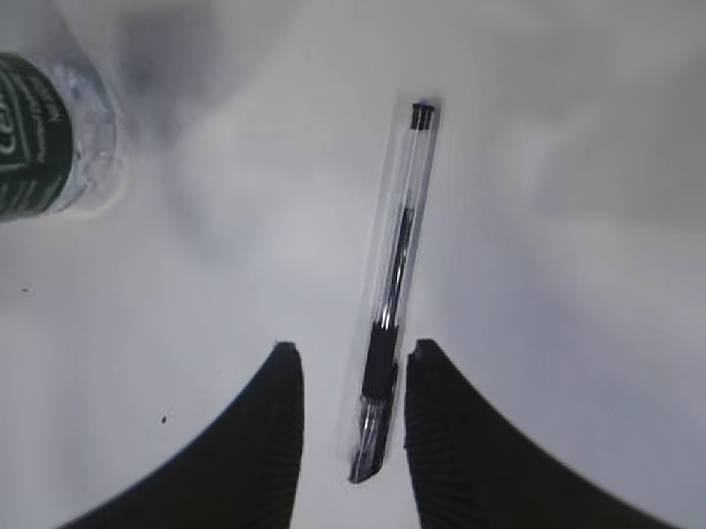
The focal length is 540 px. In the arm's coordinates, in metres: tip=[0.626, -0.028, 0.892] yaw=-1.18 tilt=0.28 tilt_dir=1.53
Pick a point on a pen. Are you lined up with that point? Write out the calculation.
Pen: pixel (393, 299)
Spot straight below the gripper: (405, 239)
Gap right in the image ≈ -0.003 m
Gap up in the image ≈ -0.024 m
Image right, in the arm's axes = (cos(yaw), sin(yaw)) = (cos(-1.18), sin(-1.18)) = (0.381, -0.925)
Image up, in the arm's axes = (-sin(yaw), cos(yaw)) = (0.925, 0.381)
Move = gap right × image right + gap up × image up = -0.003 × (0.381, -0.925) + (-0.024) × (0.925, 0.381) = (-0.023, -0.006) m
Target = tip + move = (0.626, -0.028) + (-0.023, -0.006) = (0.603, -0.034) m
Distance to move = √((-0.023)² + (-0.006)²) = 0.024 m
Lined up (within 0.02 m)? 0.024 ≥ 0.02, so no
